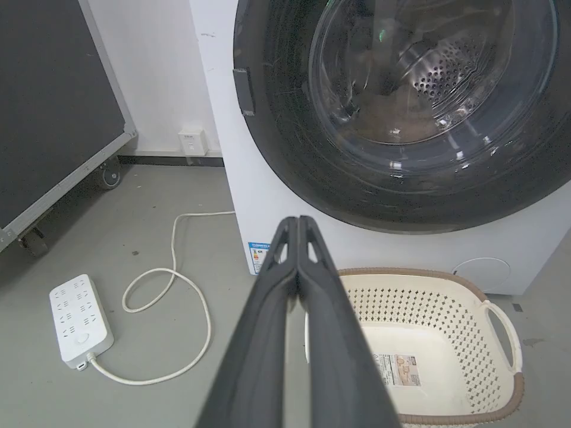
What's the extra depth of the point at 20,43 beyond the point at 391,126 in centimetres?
25 centimeters
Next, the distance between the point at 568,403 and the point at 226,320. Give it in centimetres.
67 centimeters
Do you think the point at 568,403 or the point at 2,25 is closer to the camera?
the point at 568,403
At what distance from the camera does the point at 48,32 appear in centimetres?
78 centimeters
